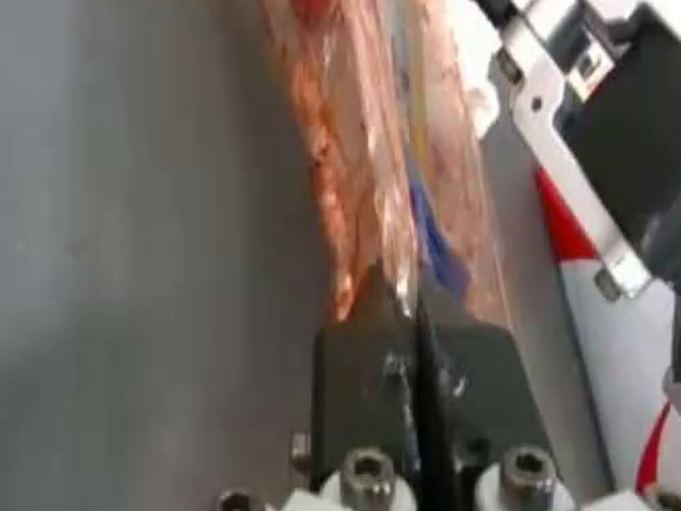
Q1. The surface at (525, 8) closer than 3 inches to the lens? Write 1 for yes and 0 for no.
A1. 0

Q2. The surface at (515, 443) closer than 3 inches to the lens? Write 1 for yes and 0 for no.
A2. 0

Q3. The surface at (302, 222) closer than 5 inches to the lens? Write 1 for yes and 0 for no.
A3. 0

